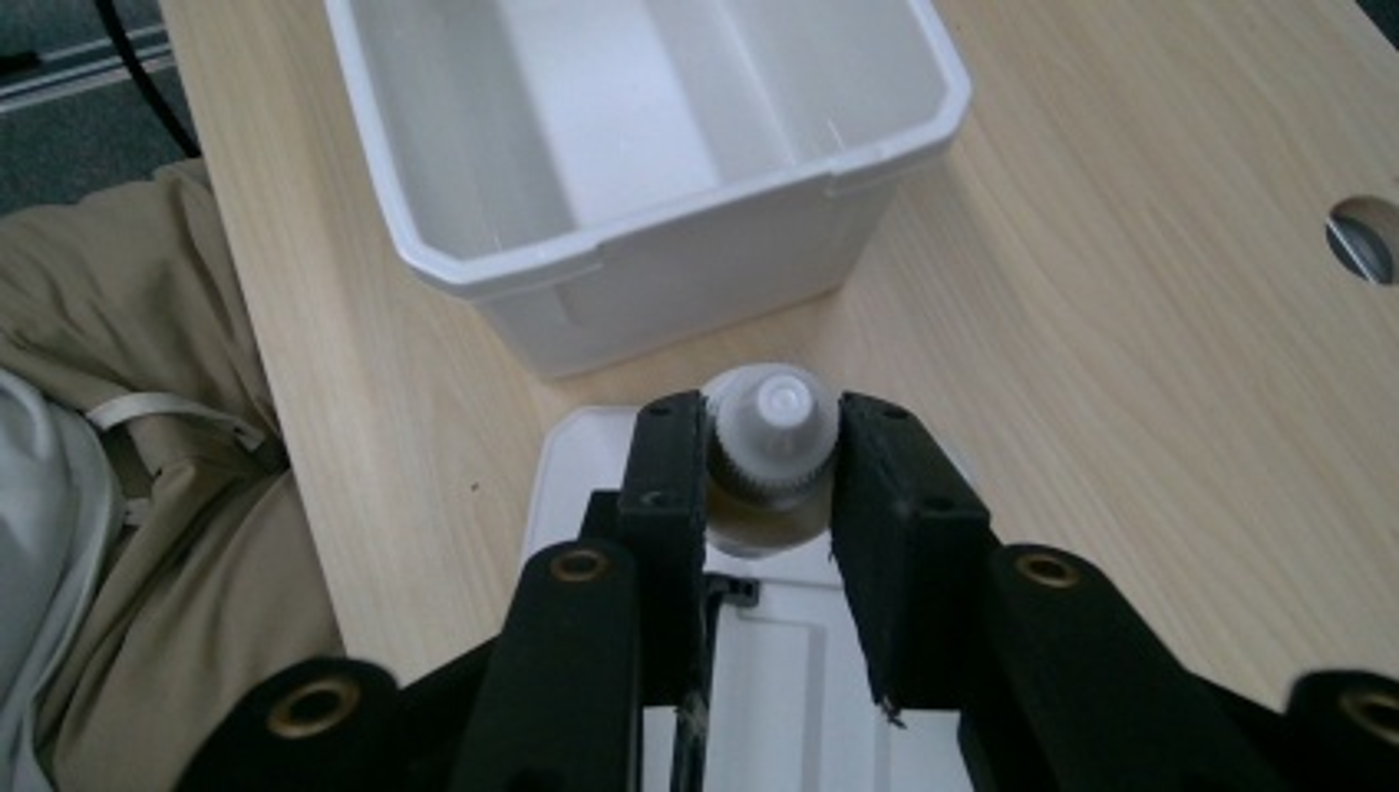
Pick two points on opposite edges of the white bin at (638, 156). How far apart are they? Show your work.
Physical size ≈ 16.3 cm
Edges: (377, 188), (892, 188)
Size in pixels = 892 − 377 = 515 px
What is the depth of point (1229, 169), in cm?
36.7
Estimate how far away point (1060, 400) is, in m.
0.328
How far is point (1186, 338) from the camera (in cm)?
34.0
